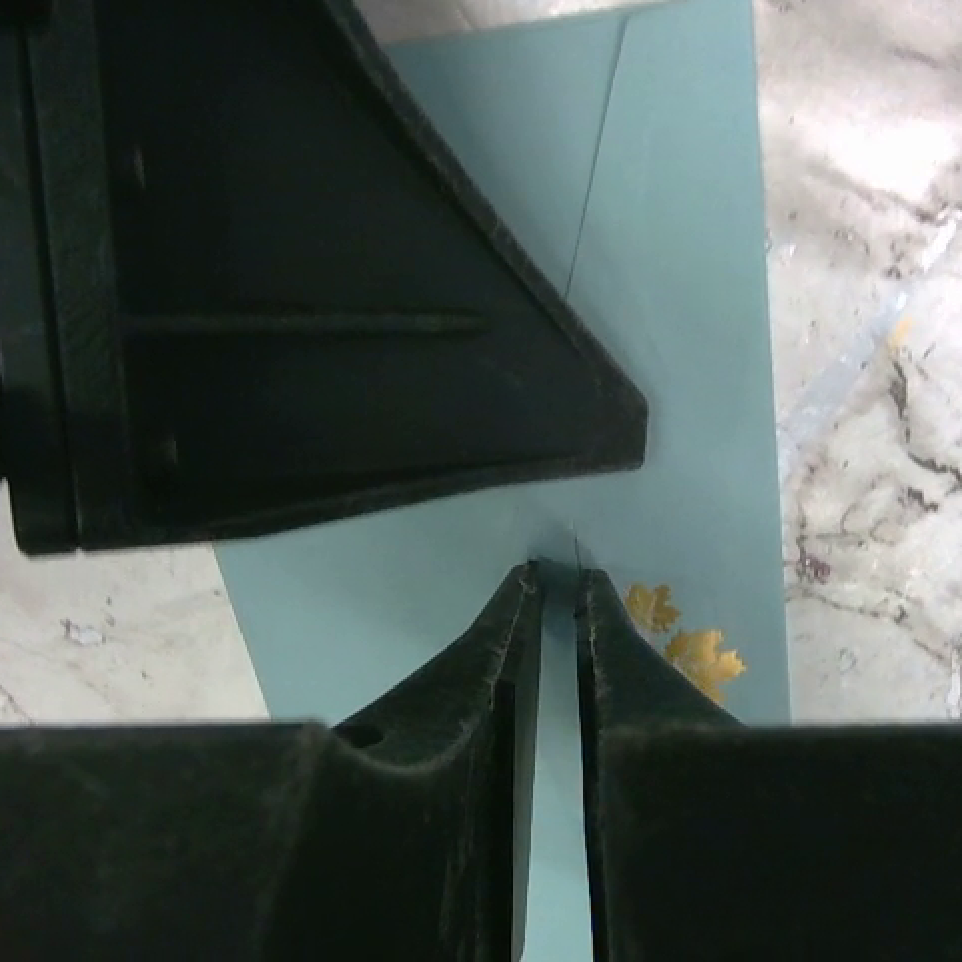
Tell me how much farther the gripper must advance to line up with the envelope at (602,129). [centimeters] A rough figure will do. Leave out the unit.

4

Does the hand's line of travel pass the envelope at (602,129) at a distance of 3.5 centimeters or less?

no

